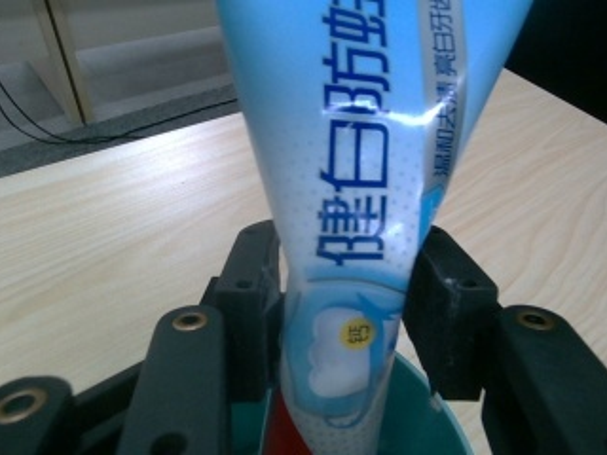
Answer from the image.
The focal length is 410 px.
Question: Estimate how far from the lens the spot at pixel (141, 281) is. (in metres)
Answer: about 0.236 m

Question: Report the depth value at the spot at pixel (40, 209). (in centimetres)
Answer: about 26.1 cm

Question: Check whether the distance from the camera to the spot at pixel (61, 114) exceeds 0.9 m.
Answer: yes

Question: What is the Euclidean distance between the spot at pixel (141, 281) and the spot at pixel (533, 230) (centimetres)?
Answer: about 27.7 cm

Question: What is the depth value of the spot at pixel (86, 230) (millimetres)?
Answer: about 255 mm

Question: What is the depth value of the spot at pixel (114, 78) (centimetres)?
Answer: about 153.3 cm

